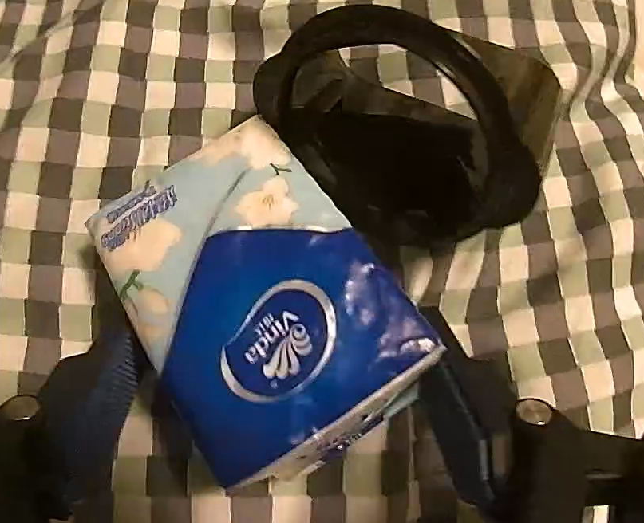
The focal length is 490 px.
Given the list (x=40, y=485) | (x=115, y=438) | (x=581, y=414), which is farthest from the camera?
(x=581, y=414)

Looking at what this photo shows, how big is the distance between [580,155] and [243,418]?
126 mm

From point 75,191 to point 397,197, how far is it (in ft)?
0.279

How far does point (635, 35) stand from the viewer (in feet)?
0.483

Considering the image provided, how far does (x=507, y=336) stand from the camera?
0.120 meters

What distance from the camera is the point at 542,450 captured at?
7.2cm

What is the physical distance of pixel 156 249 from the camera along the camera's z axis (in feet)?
0.326

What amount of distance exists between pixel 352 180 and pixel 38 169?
8.6cm

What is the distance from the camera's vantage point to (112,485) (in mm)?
99

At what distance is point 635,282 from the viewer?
12.5cm

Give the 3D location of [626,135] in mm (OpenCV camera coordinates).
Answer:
(105, -38, 140)

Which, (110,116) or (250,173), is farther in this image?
(110,116)

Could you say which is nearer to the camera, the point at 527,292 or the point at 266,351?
the point at 266,351

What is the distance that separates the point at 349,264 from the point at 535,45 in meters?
0.105

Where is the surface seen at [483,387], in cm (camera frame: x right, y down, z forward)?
(3.1, 2.5, 9.0)

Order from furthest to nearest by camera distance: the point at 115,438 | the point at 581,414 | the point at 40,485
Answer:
1. the point at 581,414
2. the point at 115,438
3. the point at 40,485

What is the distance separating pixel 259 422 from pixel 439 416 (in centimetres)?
3.6

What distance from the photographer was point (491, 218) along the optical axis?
0.104m

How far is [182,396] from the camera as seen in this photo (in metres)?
0.091

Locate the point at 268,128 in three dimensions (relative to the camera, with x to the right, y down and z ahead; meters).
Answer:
(-0.012, -0.030, 0.108)

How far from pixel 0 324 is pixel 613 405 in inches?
6.37

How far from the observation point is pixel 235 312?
9.2 centimetres
